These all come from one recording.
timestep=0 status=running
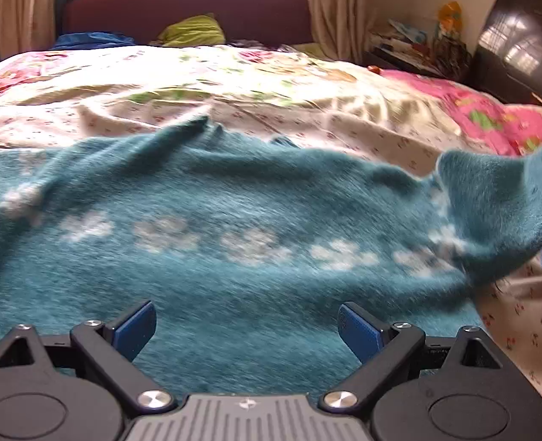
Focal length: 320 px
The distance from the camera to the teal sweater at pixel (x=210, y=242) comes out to 0.243 metres.
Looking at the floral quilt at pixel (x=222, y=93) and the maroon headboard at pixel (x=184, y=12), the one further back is the maroon headboard.
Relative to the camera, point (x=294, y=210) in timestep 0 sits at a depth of 0.285 metres.
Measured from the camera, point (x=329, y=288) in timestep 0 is 0.218 metres away.
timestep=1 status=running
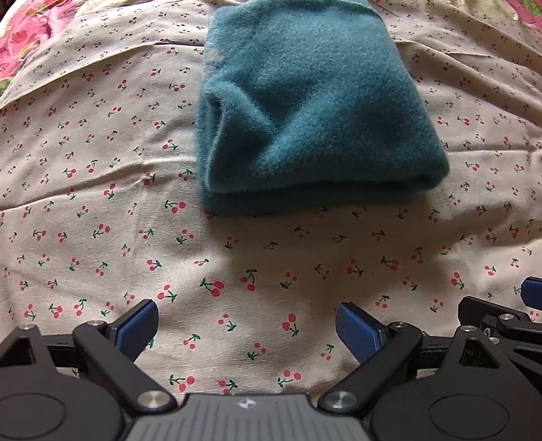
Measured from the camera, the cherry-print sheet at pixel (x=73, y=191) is 0.282 metres away.
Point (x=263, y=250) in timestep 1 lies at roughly 0.258 metres from the camera.
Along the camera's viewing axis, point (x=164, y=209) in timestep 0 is 0.260 metres out.
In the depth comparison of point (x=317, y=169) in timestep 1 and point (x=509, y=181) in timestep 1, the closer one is point (x=317, y=169) in timestep 1.
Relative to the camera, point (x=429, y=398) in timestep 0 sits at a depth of 0.056 metres.
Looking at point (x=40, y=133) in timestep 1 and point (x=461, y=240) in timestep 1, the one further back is point (x=40, y=133) in timestep 1.
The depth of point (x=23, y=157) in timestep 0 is 0.276 metres.
